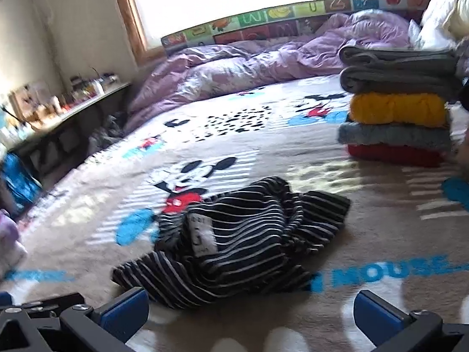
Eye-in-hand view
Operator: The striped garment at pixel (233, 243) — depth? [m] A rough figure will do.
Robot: 0.36 m.
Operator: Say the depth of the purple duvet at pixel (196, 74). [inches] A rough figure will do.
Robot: 64 in.
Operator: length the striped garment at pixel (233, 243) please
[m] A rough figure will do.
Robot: 0.29 m.
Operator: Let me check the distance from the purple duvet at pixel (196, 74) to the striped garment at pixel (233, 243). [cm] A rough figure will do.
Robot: 153 cm.
